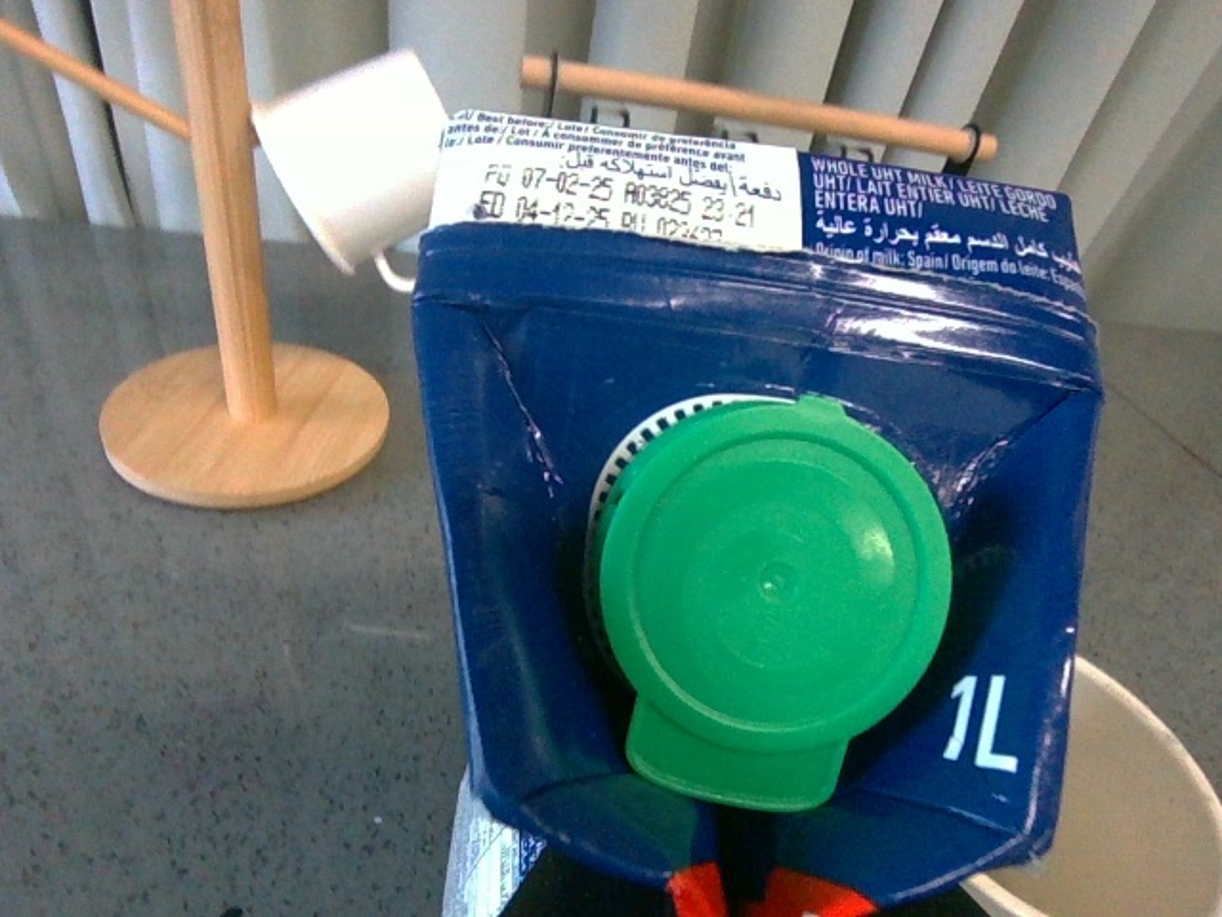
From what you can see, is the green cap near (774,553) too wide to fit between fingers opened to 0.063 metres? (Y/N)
N.

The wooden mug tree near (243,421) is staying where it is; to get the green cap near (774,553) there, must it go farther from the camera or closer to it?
farther

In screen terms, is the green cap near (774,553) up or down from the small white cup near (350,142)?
down

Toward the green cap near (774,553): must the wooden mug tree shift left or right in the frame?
right

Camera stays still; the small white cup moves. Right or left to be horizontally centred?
right

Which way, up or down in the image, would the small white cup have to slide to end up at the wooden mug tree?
down

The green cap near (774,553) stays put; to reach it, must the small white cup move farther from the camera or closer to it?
closer

